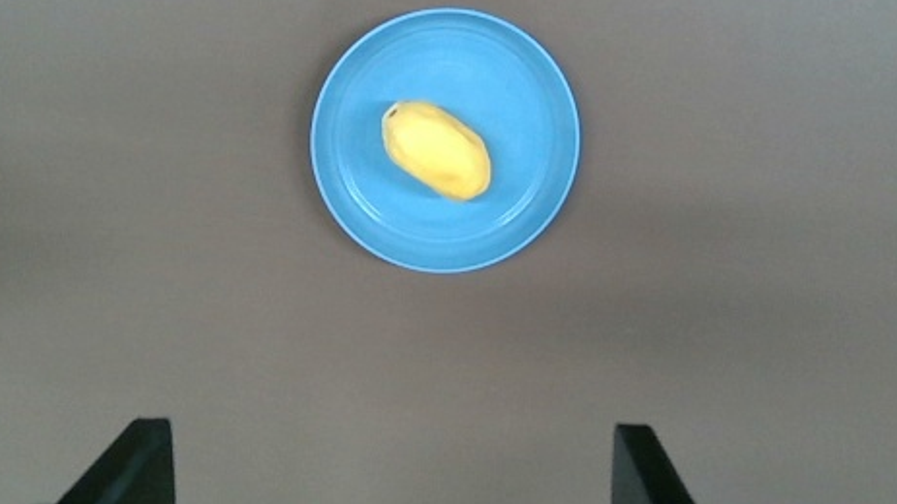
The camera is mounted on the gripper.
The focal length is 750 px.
Prompt: Can you confirm the plate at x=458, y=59 lies to the right of the end effector? Yes or no?
Response: yes

Prompt: In the wrist camera's image, what's the vertical gap between the plate and the gripper's pointing direction?
Response: up: 9.4 centimeters

Prompt: In a straight line, how far is the yellow potato from the fingertips?
Response: 36.0 centimeters

